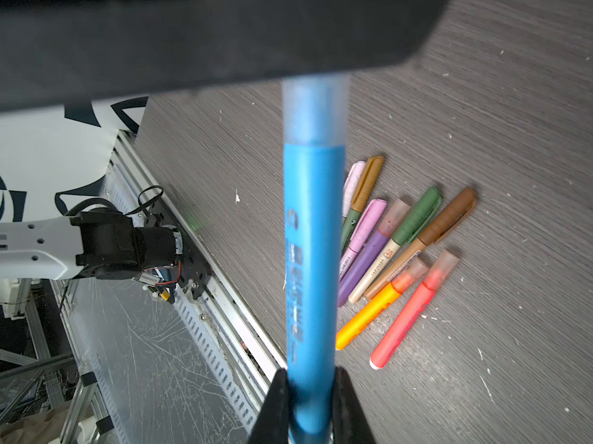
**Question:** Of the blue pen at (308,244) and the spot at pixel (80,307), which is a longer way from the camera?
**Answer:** the spot at pixel (80,307)

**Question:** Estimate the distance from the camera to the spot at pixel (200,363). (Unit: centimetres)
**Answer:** 45cm

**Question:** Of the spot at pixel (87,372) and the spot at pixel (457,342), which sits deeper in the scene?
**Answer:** the spot at pixel (87,372)

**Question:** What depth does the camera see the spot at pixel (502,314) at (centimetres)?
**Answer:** 21cm

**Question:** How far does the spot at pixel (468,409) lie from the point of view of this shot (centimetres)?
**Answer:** 22cm

